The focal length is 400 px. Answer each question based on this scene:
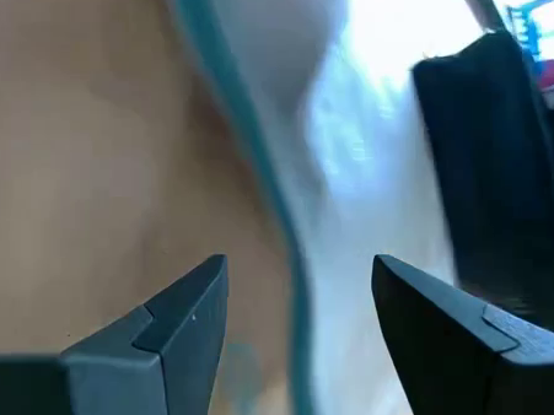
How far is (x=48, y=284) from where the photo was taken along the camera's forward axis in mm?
124

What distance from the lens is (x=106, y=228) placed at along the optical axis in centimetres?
14.1

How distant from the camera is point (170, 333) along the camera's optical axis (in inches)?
2.46

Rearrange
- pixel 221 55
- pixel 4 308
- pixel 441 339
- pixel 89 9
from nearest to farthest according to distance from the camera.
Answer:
pixel 441 339, pixel 4 308, pixel 89 9, pixel 221 55

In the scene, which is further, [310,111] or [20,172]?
[310,111]

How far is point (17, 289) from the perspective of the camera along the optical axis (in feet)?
0.387

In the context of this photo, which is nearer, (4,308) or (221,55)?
(4,308)

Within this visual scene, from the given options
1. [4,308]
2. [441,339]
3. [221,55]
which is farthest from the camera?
[221,55]

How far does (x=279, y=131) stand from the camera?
0.694 feet

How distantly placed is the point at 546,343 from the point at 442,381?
0.77 inches

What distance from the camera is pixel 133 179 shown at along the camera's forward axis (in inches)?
5.96

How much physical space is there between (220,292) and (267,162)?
4.81 inches

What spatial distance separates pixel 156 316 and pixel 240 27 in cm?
17.4

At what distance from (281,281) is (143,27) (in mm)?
134

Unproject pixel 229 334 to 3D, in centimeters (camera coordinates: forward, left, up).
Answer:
(17.5, 2.1, -5.6)

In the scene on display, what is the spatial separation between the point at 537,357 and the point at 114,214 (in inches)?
5.16

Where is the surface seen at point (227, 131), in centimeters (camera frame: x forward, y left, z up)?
(19.1, 2.4, 3.6)

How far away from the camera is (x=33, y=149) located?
0.416 feet

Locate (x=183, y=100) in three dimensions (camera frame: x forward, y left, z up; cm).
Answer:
(17.4, 4.1, 4.7)

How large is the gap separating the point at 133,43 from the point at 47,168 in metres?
0.064

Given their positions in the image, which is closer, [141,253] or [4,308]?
[4,308]

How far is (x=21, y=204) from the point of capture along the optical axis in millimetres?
122

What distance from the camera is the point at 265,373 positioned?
188 millimetres
